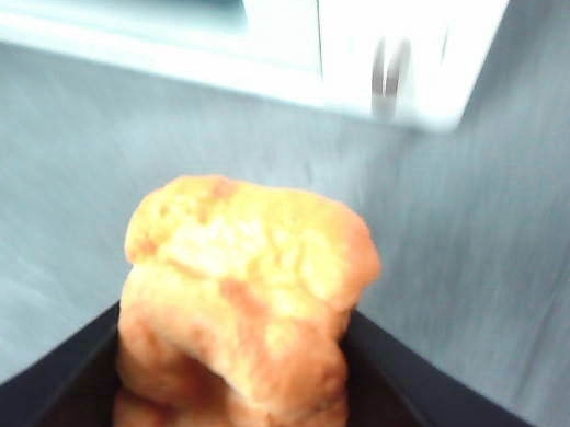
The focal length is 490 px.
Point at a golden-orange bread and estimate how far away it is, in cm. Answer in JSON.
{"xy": [249, 275], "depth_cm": 9.2}
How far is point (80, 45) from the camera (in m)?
0.306
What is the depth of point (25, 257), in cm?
29.7
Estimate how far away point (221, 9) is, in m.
0.215
